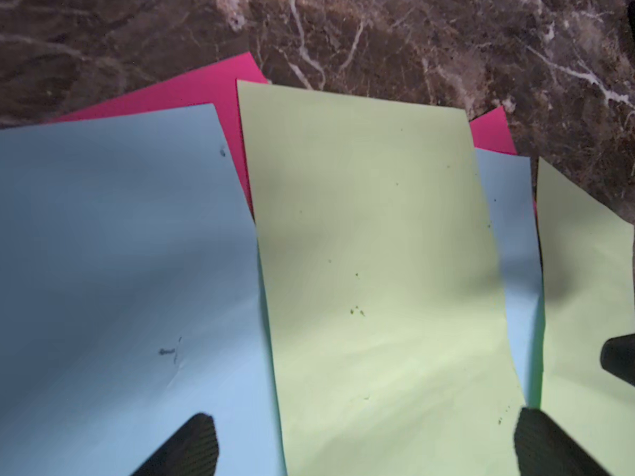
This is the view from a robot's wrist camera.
Of the two sideways gaps around the blue paper at (60, 282), is the gap to the left border the smaller one? Answer: Yes.
To set a sponge in the opposite half of the image from the part of the blue paper at (60, 282), should the robot put it in the right or left half? Answer: Right.
